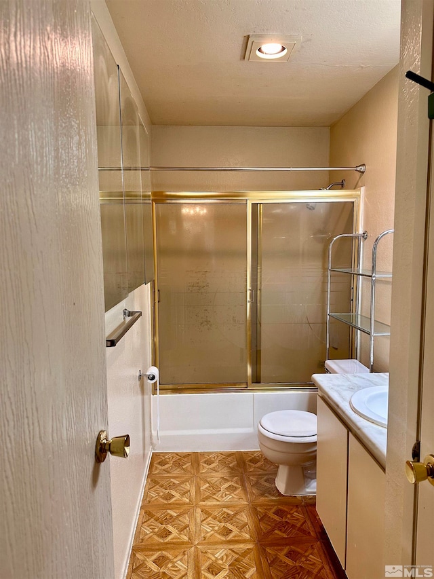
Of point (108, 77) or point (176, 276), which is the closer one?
point (108, 77)

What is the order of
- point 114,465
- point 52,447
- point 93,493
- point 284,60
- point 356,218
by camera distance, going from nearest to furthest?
point 52,447, point 93,493, point 114,465, point 284,60, point 356,218

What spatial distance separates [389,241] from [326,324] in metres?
0.91

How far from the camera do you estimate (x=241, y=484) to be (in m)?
2.42

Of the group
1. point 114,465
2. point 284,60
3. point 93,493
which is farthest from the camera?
point 284,60

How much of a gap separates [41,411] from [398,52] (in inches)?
91.2

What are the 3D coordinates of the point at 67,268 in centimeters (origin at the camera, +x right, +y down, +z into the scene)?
(-25, -3, 63)

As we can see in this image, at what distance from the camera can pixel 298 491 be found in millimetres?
2301

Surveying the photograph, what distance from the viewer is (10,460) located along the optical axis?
429 mm

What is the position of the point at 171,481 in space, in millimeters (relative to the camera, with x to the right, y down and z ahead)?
(-293, 1227, 2451)

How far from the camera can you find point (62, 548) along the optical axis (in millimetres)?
584

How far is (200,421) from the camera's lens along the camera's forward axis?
2887 mm

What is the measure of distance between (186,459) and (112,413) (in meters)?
1.43

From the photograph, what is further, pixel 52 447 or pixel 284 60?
pixel 284 60

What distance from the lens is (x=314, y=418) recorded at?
96.4 inches

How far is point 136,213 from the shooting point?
1.63m

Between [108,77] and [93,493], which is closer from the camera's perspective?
[93,493]

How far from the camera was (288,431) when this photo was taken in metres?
2.27

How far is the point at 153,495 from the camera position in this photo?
230cm

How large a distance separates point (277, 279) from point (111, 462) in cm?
186

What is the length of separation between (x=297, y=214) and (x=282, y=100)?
789 millimetres

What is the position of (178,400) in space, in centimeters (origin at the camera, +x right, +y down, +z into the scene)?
(-29, 83, 288)

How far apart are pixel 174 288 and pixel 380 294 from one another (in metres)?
1.45
